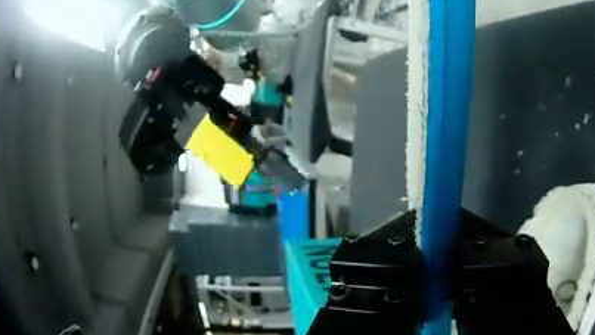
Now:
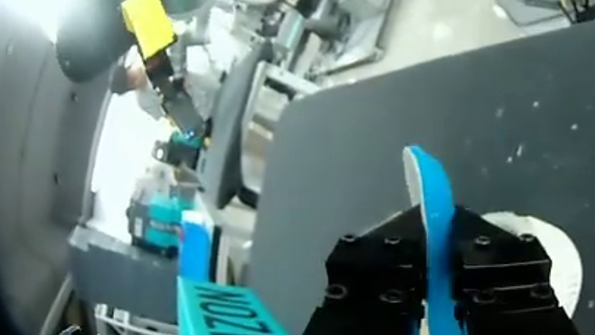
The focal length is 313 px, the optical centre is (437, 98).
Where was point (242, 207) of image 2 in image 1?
[336, 155]
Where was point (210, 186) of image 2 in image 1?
[299, 142]
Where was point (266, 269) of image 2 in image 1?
[365, 220]
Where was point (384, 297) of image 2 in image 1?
on the gripper
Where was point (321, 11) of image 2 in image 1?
out of view
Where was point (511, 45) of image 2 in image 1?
[575, 10]
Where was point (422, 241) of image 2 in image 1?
on the gripper
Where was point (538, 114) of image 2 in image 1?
out of view
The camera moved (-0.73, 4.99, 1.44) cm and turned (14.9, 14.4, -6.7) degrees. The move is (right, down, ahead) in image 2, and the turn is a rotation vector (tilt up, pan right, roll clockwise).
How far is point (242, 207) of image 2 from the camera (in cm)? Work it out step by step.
Same point in image 1: (336, 155)
Lens distortion: too large to triangulate
Depth by eye ≈ 102.3 cm
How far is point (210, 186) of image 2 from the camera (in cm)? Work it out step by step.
Same point in image 1: (299, 142)
Lens distortion: too large to triangulate
Depth by eye ≈ 100.9 cm
